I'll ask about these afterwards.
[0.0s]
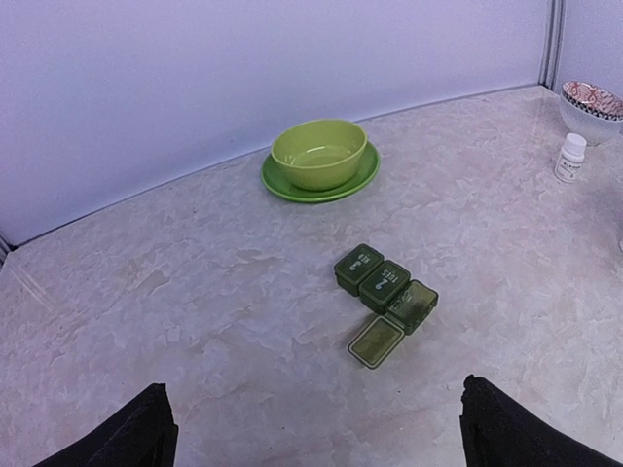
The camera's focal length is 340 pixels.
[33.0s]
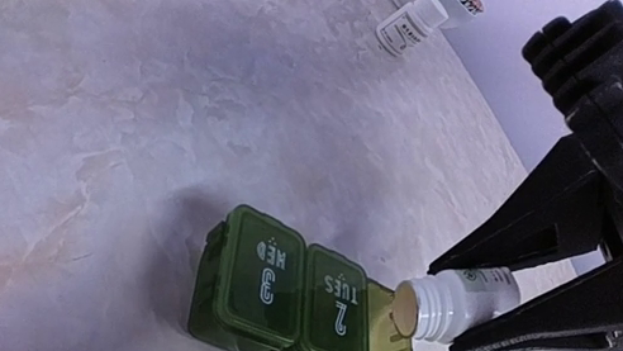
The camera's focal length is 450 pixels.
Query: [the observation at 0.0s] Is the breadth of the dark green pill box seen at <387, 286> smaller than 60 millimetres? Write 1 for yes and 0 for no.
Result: 1
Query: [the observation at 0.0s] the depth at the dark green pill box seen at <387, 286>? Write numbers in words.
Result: Two hundred seventy-five millimetres.
